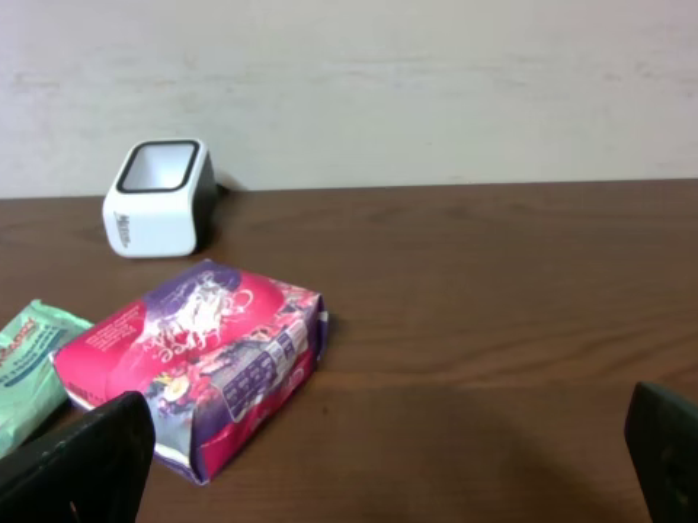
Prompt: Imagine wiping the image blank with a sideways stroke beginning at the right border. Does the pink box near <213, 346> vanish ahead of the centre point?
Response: no

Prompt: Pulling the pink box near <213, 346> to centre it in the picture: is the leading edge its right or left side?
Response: right

